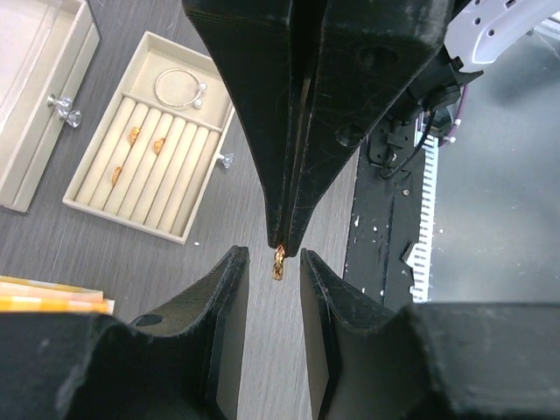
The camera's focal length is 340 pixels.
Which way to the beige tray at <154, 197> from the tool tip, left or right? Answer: The beige tray at <154, 197>? left.
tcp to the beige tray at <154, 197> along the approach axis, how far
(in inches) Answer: Something like 7.2 in.
